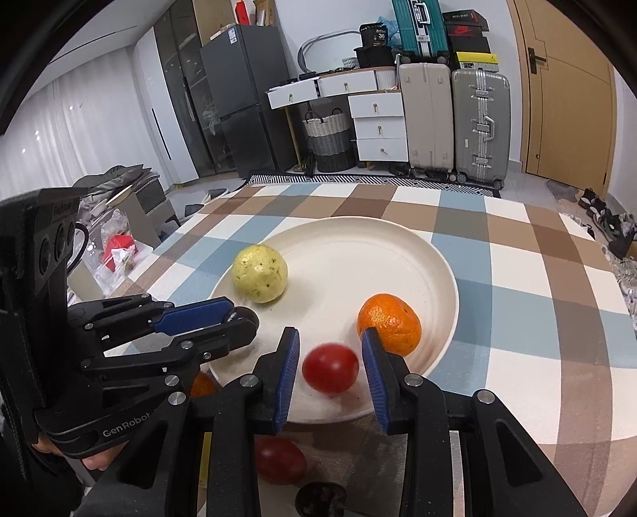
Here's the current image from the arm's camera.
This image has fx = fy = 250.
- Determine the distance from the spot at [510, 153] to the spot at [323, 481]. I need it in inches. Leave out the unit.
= 108.7
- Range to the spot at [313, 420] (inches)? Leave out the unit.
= 4.7
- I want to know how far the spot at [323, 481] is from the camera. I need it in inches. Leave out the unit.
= 4.5
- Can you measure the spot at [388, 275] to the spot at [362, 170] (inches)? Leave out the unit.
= 77.3
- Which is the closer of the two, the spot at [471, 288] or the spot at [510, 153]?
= spot at [471, 288]
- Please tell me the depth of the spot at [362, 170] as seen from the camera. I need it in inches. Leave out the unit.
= 77.1
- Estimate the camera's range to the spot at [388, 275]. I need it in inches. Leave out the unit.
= 9.0
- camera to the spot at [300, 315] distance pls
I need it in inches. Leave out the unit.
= 8.6
